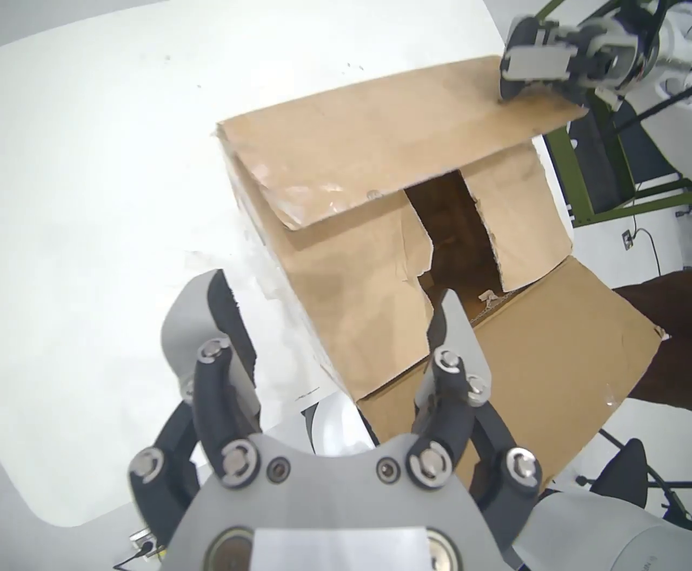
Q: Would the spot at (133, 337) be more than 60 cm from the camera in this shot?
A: No
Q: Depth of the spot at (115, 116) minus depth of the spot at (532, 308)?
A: Approx. 4.8 cm
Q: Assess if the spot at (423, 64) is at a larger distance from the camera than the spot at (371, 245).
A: Yes
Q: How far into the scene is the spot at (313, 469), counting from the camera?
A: Approx. 6.0 cm
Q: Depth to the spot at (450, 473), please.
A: Approx. 5.8 cm
